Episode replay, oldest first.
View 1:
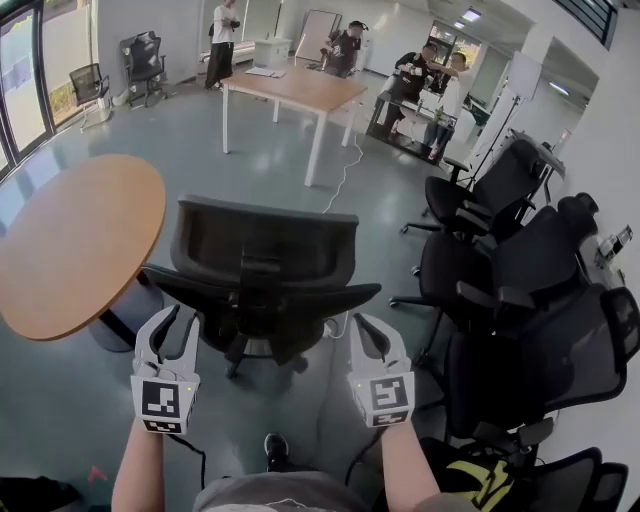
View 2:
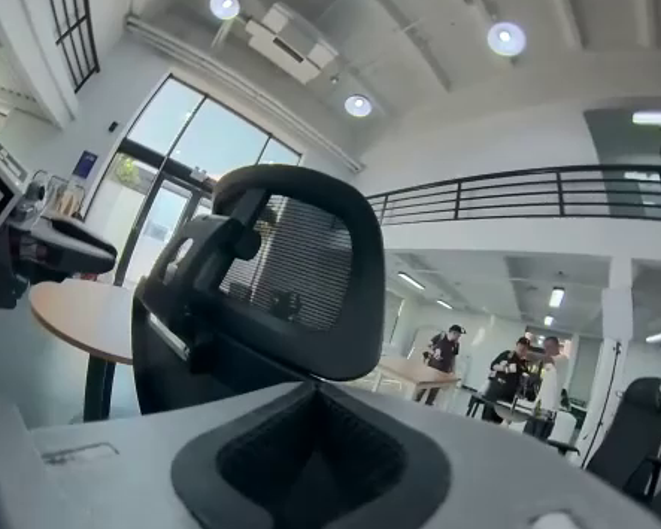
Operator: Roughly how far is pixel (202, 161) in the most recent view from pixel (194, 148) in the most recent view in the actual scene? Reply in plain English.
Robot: Straight-line distance, pixel (202, 161) in the most recent view to pixel (194, 148) in the most recent view: 31 cm.
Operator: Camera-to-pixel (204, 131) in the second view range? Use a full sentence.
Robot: Pixel (204, 131) in the second view has a depth from the camera of 373 cm.
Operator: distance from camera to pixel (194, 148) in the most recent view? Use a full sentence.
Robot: The depth of pixel (194, 148) in the most recent view is 367 cm.
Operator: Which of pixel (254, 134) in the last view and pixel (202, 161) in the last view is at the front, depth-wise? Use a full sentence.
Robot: For pixel (254, 134) in the last view versus pixel (202, 161) in the last view, closer to the camera is pixel (202, 161) in the last view.
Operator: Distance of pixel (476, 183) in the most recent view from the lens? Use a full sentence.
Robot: The distance from the camera to pixel (476, 183) in the most recent view is 304 cm.
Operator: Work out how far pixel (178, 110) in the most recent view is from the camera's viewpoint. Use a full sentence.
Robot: The estimated depth of pixel (178, 110) in the most recent view from the camera is 332 cm.
